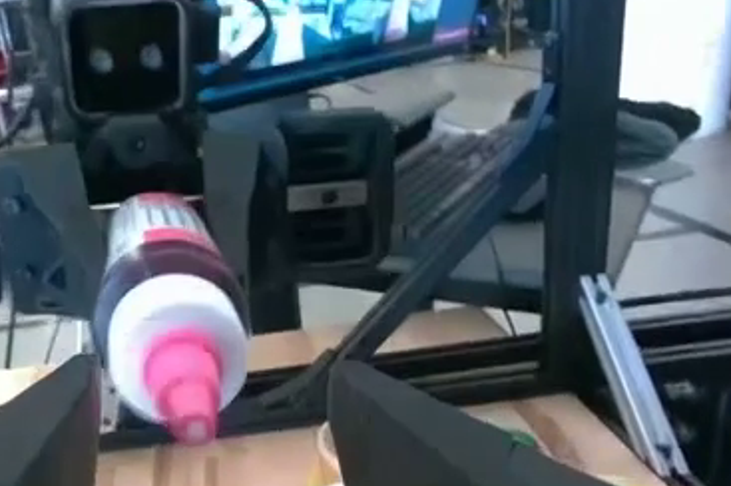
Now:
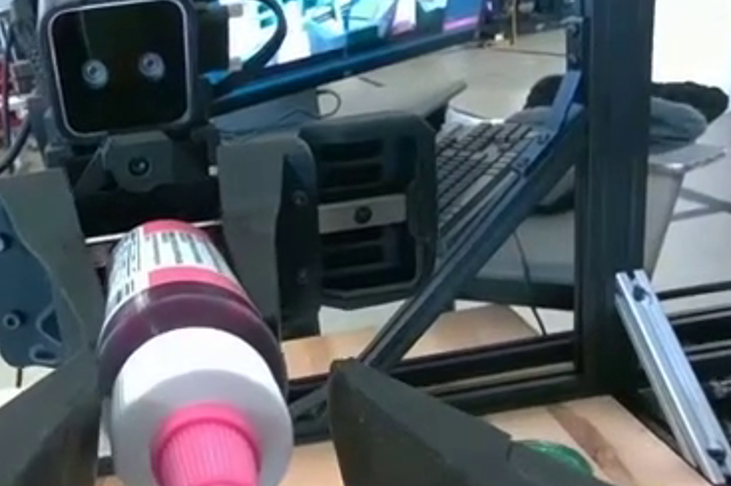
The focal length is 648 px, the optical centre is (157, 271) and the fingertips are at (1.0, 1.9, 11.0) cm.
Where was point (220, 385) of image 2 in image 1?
[196, 315]
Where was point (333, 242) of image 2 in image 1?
[303, 220]
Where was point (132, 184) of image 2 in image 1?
[130, 160]
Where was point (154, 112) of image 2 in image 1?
[151, 97]
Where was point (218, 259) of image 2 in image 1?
[199, 226]
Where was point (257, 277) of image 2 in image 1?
[232, 245]
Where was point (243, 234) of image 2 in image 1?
[222, 208]
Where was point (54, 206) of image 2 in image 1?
[65, 174]
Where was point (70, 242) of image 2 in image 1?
[77, 206]
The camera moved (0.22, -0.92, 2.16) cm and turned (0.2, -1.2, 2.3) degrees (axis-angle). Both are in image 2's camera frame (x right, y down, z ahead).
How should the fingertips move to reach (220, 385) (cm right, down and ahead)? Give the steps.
Same point in image 1: (196, 315)
Lens distortion: small
Without the rotation = (196, 315) rotated by (-0.2, 1.2, -2.3) degrees = (211, 315)
Parallax in y = 315 - 385 = -70 px
Pixels from centre = 315 - 271 = 44 px
Depth = (focal length × move down - pixels from centre × move ahead) / parallax = (648 × (-0.92) - 44 × 2.16) / (-70) = (-596.16 - 95.04) / (-70) = -691.2 / (-70) = 9.9 cm
Right of the camera = (x - centre x) × depth / focal length = (220 - 157) × 9.9 / 648 = 1.0 cm
Down from the camera = (y - centre y) × depth / focal length = (385 - 271) × 9.9 / 648 = 1.7 cm
Offset = (right, down, depth) - fingertips = (1.0, 1.7, 9.9) - (1.0, 1.9, 11.0) = (0.0, -0.2, -1.1) cm
Is that point where the fingertips would close? yes
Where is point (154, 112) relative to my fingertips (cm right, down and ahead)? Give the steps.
Same point in image 1: (151, 97)
Lens distortion: small, but the shift is too small to rely on once the turn is undone
Depth by eye ≈ 21.2 cm
Right of the camera = (x - centre x) × depth / focal length = (154 - 157) × 21.2 / 648 = -0.1 cm
Down from the camera = (y - centre y) × depth / focal length = (112 - 271) × 21.2 / 648 = -5.2 cm
Offset = (right, down, depth) - fingertips = (-0.1, -5.2, 21.2) - (1.0, 1.9, 11.0) = (-1.1, -7.1, 10.2) cm
Is that point where the fingertips would close? no
